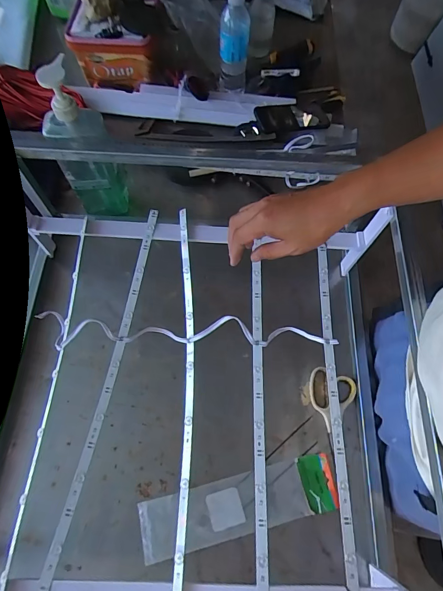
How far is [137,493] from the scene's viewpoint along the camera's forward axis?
1.746 feet

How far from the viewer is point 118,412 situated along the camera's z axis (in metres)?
0.573

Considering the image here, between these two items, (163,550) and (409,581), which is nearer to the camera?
(163,550)

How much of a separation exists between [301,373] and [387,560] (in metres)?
0.286

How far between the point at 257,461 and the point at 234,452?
101 millimetres

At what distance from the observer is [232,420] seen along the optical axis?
585 millimetres

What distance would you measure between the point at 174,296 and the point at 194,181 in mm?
260

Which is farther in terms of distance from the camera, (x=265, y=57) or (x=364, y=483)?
(x=265, y=57)

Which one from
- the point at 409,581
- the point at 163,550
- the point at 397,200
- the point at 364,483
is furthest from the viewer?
the point at 409,581

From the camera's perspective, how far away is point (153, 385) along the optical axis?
23.37 inches

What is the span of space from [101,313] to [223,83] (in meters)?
0.595

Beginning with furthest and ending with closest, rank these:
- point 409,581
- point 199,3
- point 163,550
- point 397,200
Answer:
point 409,581
point 199,3
point 163,550
point 397,200

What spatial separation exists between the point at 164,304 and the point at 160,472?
0.278 m

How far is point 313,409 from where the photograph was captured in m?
0.584

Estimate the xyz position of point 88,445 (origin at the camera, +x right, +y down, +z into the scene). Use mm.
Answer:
(-180, 204, 475)

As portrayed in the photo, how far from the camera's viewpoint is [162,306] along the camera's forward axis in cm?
64.9

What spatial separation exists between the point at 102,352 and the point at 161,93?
587 millimetres

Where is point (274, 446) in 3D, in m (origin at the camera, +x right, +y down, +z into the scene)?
(0.085, 0.239, 0.557)

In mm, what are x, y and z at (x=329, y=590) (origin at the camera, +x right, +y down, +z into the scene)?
(127, 345, 410)

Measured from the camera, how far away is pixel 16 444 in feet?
1.824

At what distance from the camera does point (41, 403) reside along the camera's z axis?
570 millimetres

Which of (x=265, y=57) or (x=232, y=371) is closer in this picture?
(x=232, y=371)

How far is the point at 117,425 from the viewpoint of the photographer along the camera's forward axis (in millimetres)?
567
